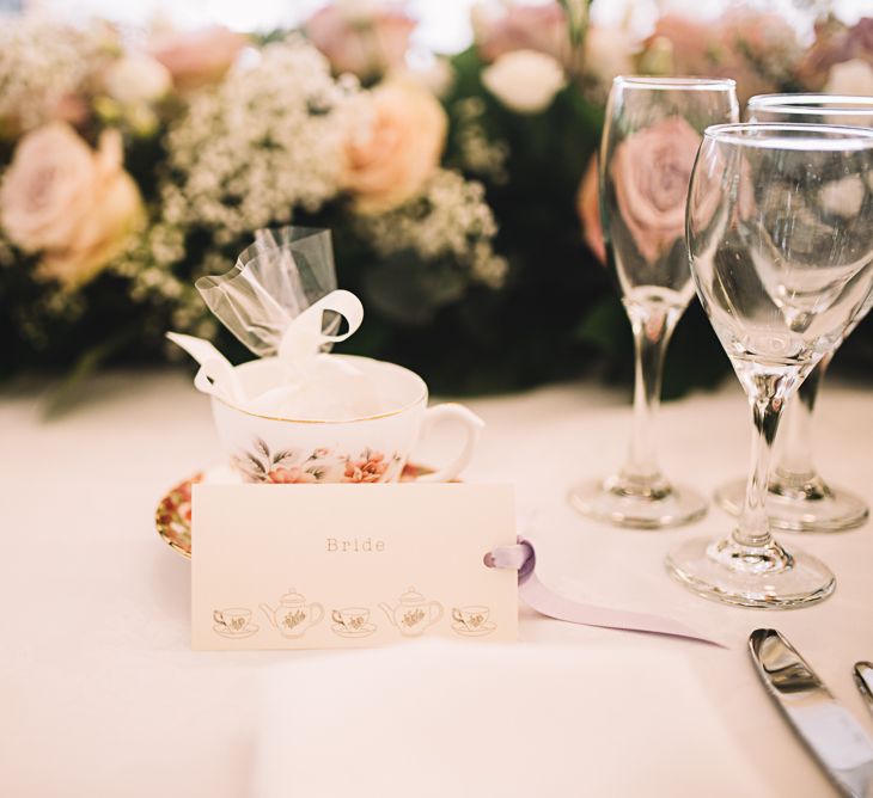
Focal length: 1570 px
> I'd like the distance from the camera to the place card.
About 56.6 centimeters.
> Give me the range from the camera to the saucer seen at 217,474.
About 66.5 centimeters.
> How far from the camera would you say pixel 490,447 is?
About 78.4 centimeters.
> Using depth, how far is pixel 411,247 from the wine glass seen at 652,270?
About 22.2 centimeters.
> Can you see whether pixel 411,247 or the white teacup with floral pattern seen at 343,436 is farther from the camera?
Pixel 411,247.
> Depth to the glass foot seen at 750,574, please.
About 62.7 centimeters.
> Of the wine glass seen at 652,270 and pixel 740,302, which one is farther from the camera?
The wine glass seen at 652,270.
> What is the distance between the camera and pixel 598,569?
About 64.3 centimeters.
